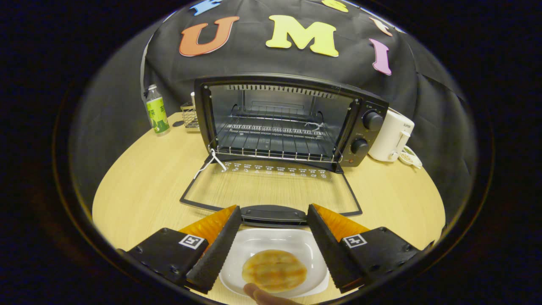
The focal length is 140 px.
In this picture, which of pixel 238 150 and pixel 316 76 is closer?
pixel 238 150

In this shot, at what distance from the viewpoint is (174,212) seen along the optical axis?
0.541 feet

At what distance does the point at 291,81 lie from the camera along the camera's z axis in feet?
0.522

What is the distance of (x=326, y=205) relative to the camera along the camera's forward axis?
0.213 m

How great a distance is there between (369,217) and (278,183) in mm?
191

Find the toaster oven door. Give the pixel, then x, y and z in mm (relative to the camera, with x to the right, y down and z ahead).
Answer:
[271,188], at (-5, 61, 237)

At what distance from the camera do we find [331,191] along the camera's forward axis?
0.783 feet

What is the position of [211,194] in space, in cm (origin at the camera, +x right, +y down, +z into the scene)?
(-10.6, 7.1, 21.0)

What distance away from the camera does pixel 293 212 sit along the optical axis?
153 millimetres

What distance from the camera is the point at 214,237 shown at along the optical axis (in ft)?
0.258

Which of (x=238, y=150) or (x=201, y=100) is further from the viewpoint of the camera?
(x=238, y=150)

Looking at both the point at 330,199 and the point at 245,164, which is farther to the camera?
the point at 245,164

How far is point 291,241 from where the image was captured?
0.154m

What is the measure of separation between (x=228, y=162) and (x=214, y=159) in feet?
0.175

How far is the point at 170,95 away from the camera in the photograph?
48.2 centimetres

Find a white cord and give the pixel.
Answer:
(209, 162)

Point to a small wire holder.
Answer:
(190, 116)

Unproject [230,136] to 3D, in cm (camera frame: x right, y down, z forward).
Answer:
(-9.5, -5.4, 28.5)

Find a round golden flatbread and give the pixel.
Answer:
(274, 270)

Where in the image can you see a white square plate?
[254,243]

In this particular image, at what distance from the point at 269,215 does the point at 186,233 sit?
9.8cm

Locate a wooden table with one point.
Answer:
(139, 186)

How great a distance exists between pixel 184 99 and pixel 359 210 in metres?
0.782
